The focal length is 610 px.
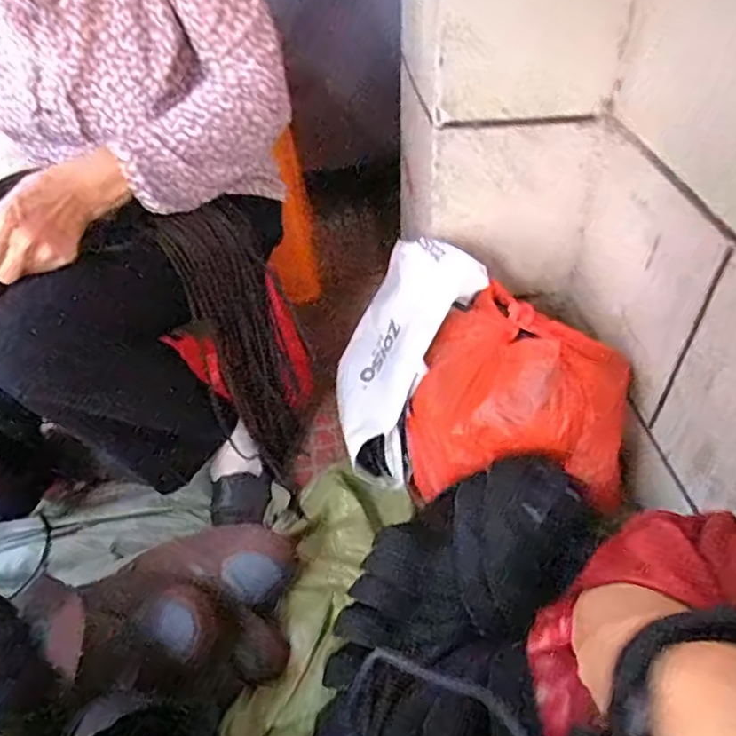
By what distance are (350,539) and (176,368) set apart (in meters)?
0.328

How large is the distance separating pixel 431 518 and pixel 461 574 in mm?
81

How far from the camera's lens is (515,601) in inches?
25.43

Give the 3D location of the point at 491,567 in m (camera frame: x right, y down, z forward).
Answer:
(0.138, 0.223, 0.663)

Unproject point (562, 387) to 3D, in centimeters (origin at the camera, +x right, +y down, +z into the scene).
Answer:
(23.5, 2.5, 73.1)

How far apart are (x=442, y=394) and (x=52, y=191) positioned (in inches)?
20.20

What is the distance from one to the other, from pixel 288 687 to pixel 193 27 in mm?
751

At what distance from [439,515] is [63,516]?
0.584m

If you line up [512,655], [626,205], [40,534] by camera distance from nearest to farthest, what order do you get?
[512,655], [626,205], [40,534]

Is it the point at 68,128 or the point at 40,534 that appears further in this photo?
the point at 40,534

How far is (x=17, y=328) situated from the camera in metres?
0.650

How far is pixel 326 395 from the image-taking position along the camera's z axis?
3.755ft

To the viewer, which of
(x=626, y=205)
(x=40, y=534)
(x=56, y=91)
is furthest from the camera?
(x=40, y=534)

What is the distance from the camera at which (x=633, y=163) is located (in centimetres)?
77.0

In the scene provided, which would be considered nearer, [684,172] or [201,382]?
[684,172]

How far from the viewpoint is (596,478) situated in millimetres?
777

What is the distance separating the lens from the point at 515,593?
0.650 metres

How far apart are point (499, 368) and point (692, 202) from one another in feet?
0.912

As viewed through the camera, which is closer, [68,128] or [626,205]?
[68,128]

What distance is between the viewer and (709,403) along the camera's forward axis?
67.0 centimetres

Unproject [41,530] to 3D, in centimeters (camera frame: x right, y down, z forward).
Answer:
(-48.6, 24.4, 90.0)

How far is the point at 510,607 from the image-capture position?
0.644 meters

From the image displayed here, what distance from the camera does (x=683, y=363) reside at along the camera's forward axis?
2.352ft
